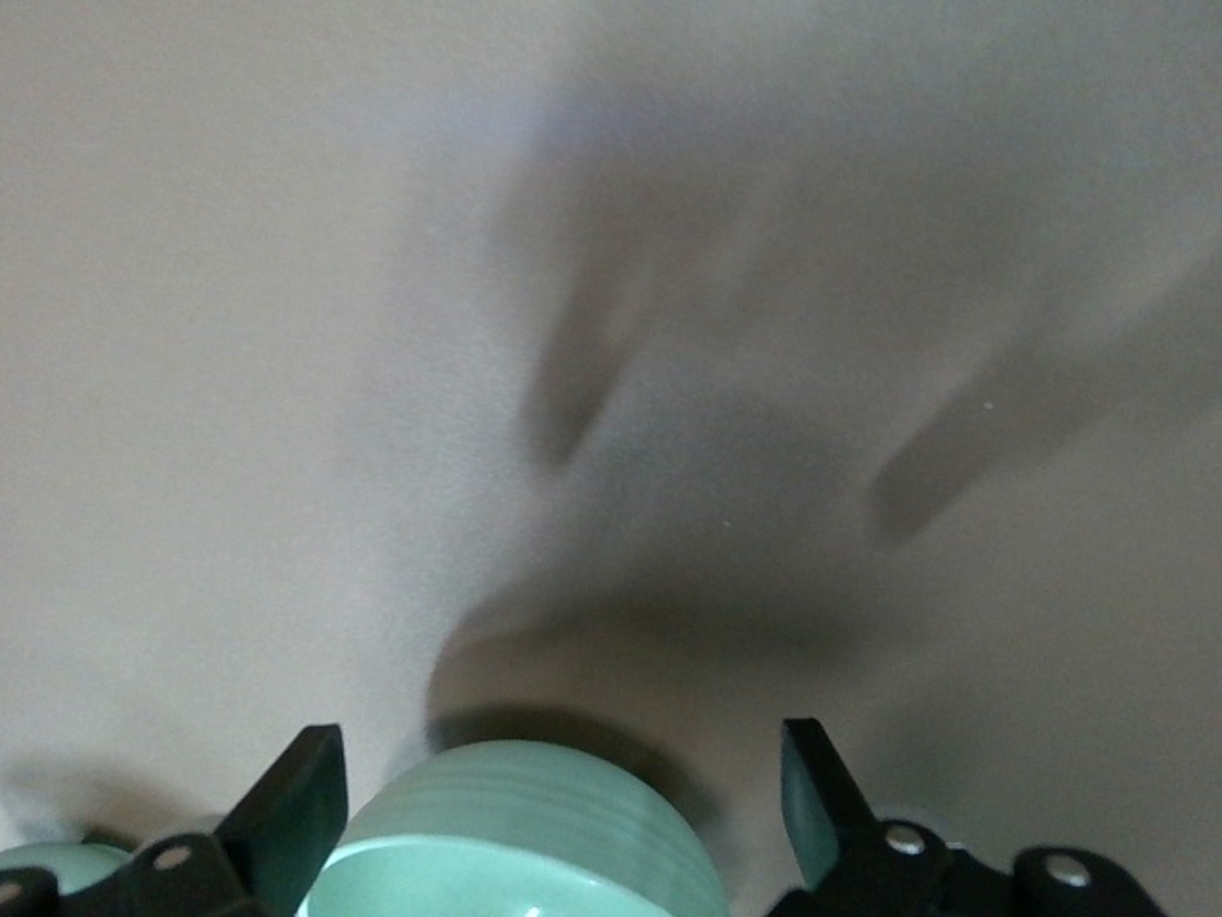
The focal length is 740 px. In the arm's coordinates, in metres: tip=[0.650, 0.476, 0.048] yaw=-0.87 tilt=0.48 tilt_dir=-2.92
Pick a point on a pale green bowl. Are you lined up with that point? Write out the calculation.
Pale green bowl: at (526, 841)
Where the gripper would land: (612, 599)
Error right in the image ≈ -0.007 m
Error up in the image ≈ -0.025 m
Image right, in the arm's axes = (cos(yaw), sin(yaw)) = (cos(-0.87), sin(-0.87)) = (0.645, -0.764)
Image up, in the arm's axes = (-sin(yaw), cos(yaw)) = (0.764, 0.645)
Move = error right · image right + error up · image up = -0.007 · (0.645, -0.764) + (-0.025) · (0.764, 0.645) = (-0.024, -0.011) m
New position = tip + move = (0.650, 0.476) + (-0.024, -0.011) = (0.626, 0.465) m
Distance to move = √((-0.024)² + (-0.011)²) = 0.026 m
Lined up (within 0.02 m)? 0.026 ≥ 0.02, so no
